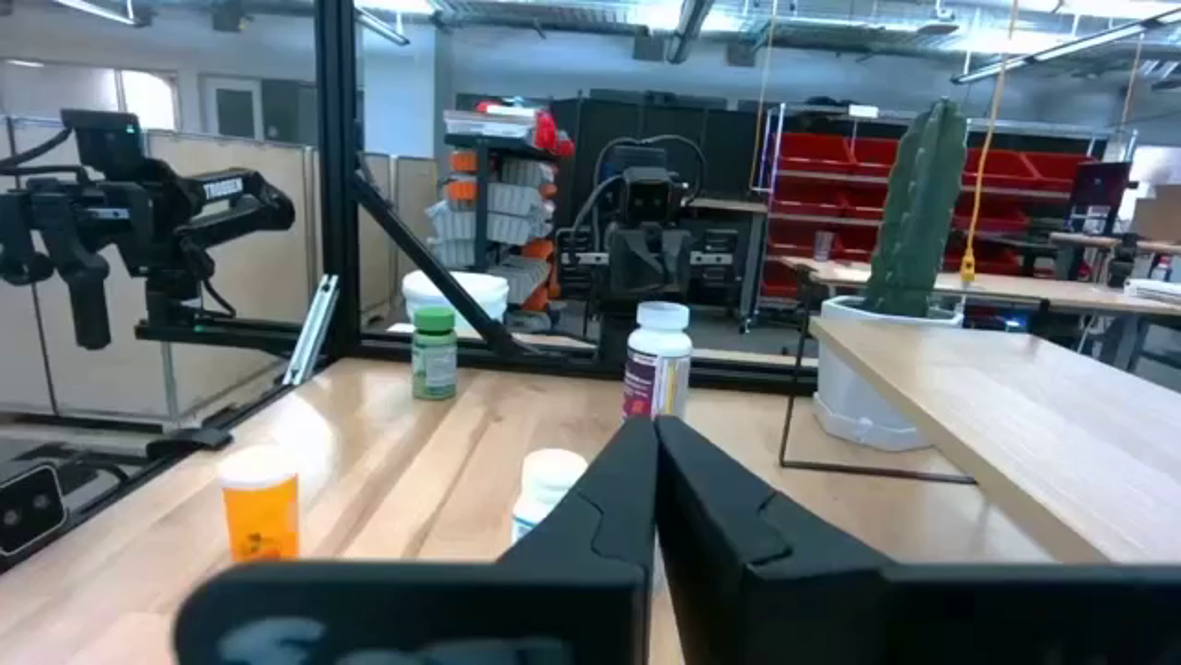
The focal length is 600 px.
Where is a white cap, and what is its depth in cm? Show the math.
Location: (657, 314)
Endpoints: (637, 315), (689, 315)
Span in pixels = 689 - 637 = 52 px
Physical span: about 5.1 cm
Depth = focal length * physical span / span in pixels = 600 * 5.1 / 52 = 58.8 cm
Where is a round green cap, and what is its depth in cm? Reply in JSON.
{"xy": [432, 316], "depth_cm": 64.6}
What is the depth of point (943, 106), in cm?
59.7
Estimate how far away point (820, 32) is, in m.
4.597
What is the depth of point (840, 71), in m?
4.675
